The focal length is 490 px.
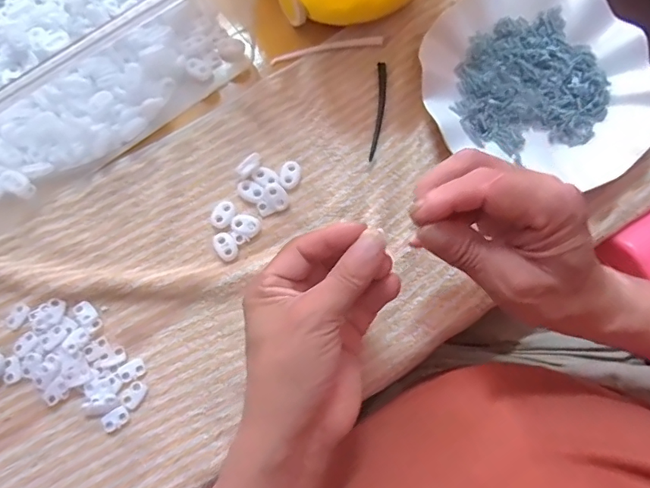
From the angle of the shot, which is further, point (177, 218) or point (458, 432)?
point (177, 218)

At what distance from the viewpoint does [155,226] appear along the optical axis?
368 mm

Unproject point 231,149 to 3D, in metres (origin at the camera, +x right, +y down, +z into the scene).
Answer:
(-0.074, -0.075, 0.387)

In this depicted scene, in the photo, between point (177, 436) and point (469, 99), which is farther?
point (469, 99)

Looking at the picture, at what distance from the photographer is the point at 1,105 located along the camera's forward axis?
1.234 ft

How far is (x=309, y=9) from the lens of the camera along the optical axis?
39.0 cm

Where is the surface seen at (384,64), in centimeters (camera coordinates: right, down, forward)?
(5.0, -14.9, 40.5)

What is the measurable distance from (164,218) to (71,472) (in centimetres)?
18.7

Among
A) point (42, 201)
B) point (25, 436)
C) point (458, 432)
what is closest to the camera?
point (458, 432)

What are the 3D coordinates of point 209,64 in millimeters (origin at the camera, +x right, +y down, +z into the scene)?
(-92, -143, 387)

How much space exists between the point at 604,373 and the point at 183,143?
382 millimetres

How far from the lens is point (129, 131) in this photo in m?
0.378

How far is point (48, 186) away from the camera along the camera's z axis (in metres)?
0.375

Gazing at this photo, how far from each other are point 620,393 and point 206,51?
1.381 feet

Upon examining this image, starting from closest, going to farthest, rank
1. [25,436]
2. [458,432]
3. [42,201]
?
[458,432]
[25,436]
[42,201]

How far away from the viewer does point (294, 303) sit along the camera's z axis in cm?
26.4

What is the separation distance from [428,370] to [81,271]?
276mm

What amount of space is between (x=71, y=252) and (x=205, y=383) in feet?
0.464

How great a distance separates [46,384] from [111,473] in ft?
0.252

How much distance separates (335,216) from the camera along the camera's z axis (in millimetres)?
378

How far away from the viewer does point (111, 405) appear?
0.337 meters

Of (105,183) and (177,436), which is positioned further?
(105,183)

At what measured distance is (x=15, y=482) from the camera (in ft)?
1.074
